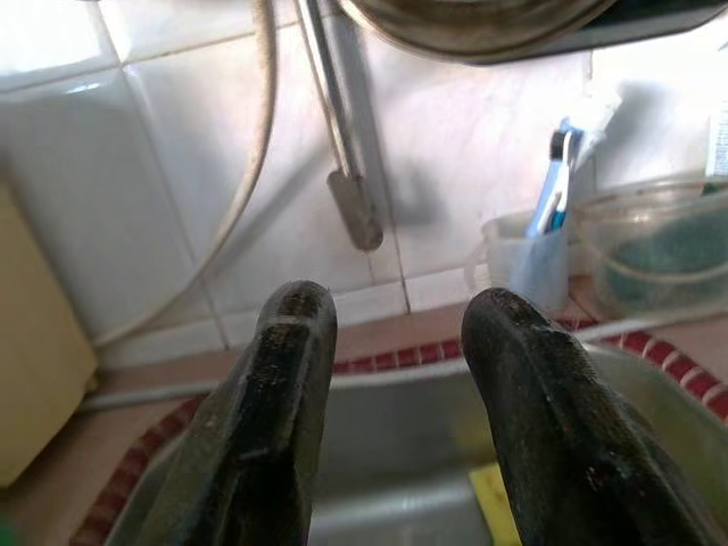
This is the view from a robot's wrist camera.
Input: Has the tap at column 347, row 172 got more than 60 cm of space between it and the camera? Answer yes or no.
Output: No.
